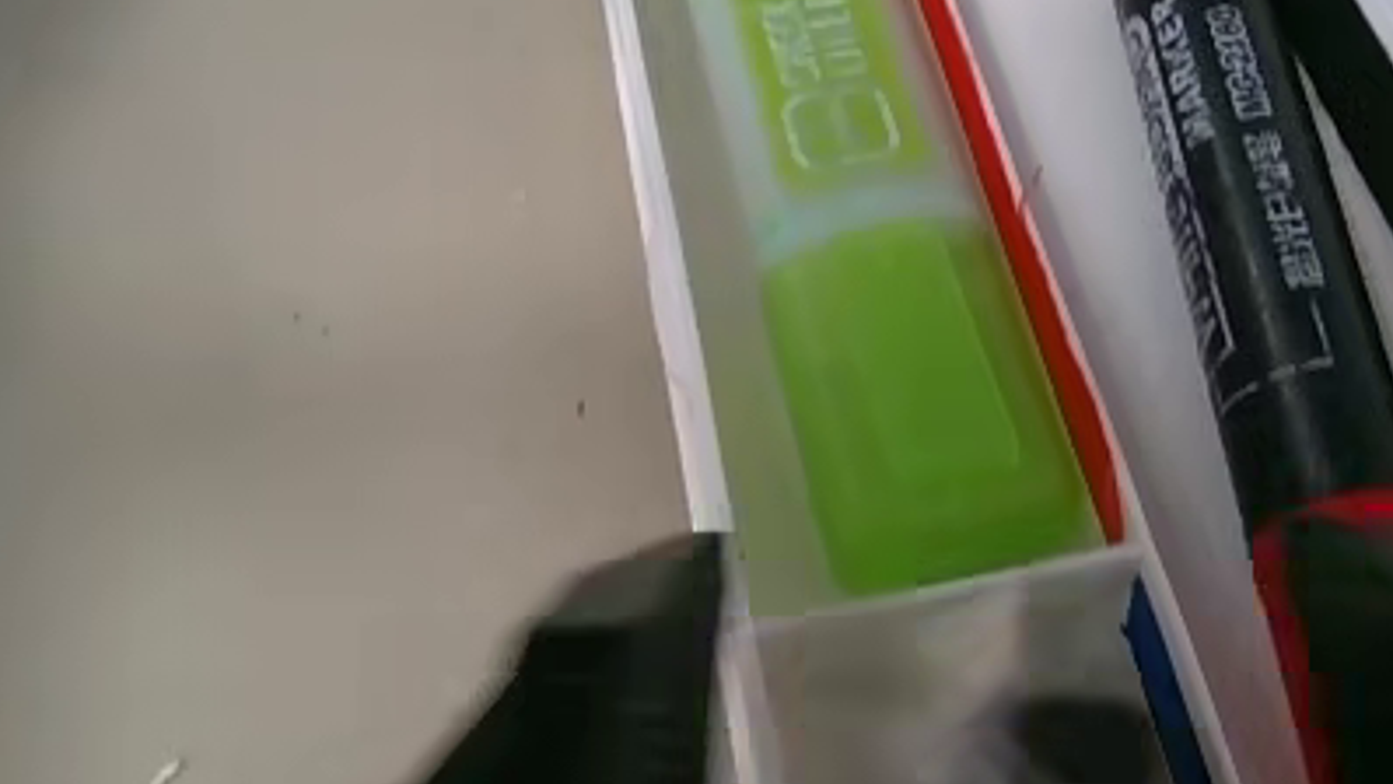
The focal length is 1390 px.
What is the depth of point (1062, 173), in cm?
16.9
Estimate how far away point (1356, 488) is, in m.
0.129
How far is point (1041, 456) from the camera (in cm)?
13.6
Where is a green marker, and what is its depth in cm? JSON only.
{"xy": [936, 449], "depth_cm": 13.5}
